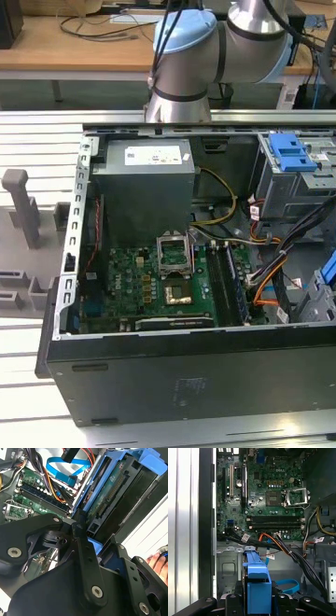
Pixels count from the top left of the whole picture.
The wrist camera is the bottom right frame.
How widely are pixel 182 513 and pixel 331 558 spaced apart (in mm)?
386

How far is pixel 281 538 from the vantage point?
1.259ft

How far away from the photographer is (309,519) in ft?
1.300

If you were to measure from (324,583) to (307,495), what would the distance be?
221 mm

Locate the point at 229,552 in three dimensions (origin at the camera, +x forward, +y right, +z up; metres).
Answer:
(0.385, -0.062, -0.058)

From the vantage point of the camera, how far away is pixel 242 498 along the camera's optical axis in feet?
1.043

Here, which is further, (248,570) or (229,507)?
(229,507)

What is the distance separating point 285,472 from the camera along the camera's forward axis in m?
0.405

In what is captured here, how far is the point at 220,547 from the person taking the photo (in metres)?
0.375

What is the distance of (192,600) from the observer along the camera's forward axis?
1.193 feet

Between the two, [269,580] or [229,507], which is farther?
[229,507]

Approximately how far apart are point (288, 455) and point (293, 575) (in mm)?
324

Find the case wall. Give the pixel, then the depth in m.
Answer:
(207, 535), 0.214 m

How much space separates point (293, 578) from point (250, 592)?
31.6cm

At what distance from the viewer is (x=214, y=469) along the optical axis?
23.0 centimetres

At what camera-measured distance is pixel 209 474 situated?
22.3 centimetres

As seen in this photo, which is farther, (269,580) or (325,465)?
(325,465)

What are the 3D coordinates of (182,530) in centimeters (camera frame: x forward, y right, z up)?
(37.9, -19.3, 0.3)
